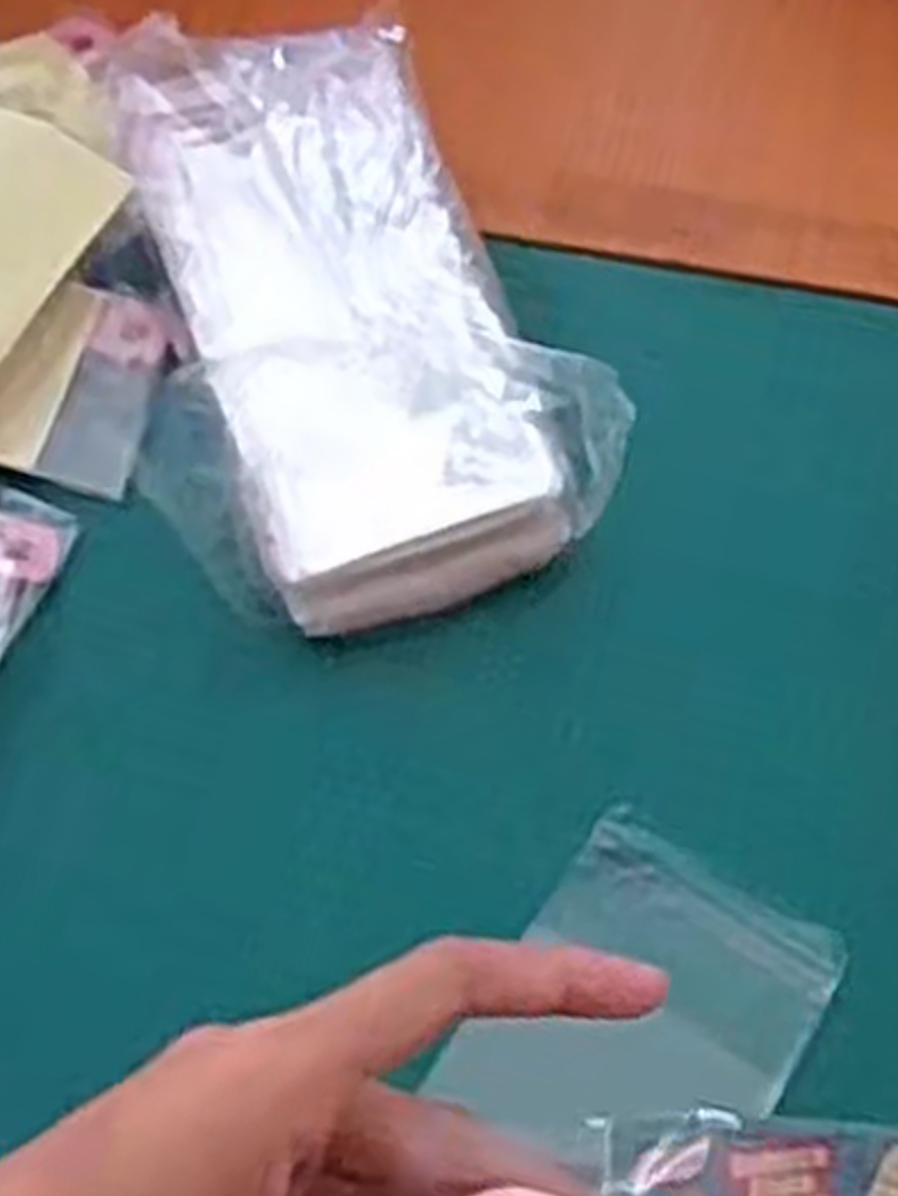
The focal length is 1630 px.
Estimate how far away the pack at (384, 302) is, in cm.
47.8
